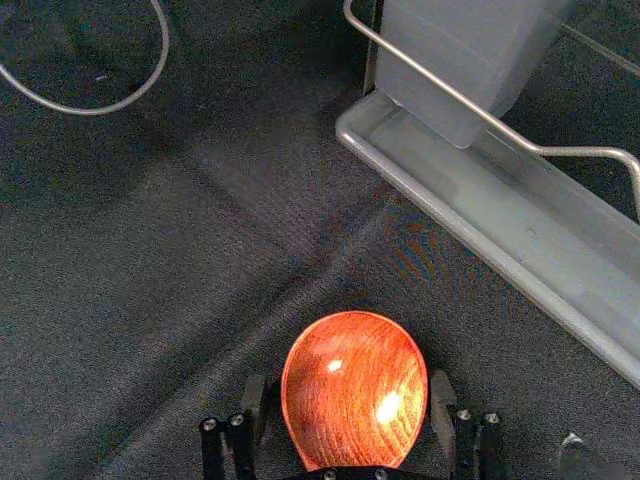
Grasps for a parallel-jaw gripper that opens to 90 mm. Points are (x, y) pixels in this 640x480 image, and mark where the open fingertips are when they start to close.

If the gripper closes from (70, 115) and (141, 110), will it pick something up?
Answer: No

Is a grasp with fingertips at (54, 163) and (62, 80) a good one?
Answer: Yes

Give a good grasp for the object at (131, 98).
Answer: [[31, 115], [180, 110]]

